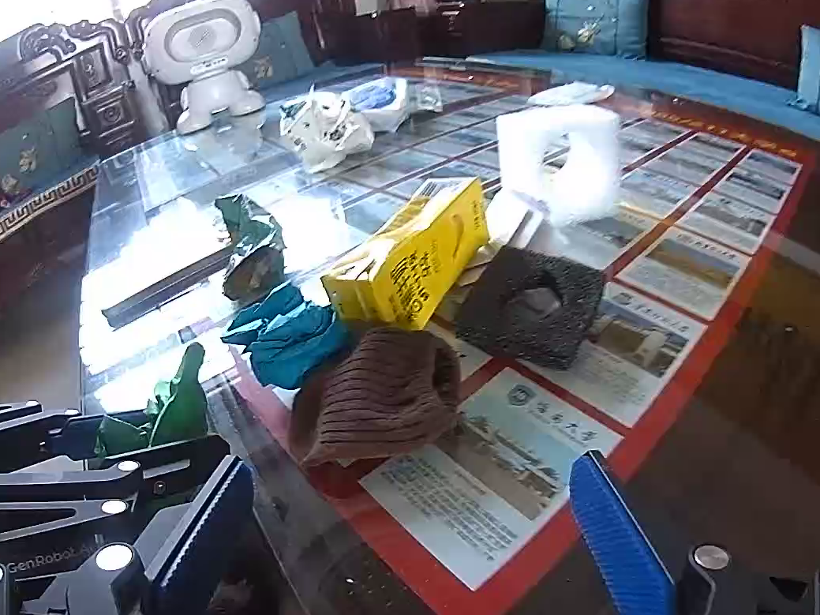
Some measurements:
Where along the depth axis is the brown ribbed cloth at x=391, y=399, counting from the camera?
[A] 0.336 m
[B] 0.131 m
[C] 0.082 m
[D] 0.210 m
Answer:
D
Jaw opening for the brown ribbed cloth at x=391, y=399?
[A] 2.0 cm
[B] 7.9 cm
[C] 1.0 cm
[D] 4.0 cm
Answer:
B
